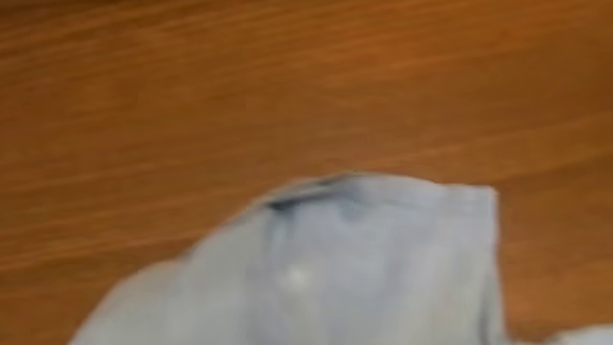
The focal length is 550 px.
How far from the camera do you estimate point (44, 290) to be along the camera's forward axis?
276 mm

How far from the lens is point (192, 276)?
0.854ft

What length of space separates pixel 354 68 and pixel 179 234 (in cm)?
14.4

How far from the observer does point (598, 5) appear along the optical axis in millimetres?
366

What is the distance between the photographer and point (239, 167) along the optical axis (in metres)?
0.307

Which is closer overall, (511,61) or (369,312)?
(369,312)

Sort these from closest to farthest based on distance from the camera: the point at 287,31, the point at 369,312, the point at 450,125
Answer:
the point at 369,312 < the point at 450,125 < the point at 287,31

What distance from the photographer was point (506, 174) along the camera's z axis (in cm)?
30.7

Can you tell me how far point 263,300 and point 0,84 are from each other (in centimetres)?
19.8

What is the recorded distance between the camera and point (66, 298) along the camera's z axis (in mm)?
274

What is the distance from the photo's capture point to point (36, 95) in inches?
12.80

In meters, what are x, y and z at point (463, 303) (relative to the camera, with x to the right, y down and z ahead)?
(0.081, 0.067, 0.273)

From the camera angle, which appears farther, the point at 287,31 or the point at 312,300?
the point at 287,31

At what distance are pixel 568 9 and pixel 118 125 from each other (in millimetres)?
300

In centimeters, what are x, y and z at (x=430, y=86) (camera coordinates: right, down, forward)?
(7.6, -5.3, 33.3)

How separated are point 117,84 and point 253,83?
0.078 metres

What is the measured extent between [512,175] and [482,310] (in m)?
0.083

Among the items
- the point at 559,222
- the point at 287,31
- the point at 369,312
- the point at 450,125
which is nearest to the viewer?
the point at 369,312

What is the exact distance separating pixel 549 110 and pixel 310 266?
0.585 feet

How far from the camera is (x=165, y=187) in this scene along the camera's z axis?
301 millimetres

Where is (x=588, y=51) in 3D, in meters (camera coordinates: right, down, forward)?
(0.187, -0.080, 0.348)

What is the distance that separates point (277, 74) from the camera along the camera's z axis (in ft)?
1.097

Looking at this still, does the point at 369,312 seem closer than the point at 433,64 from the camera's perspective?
Yes
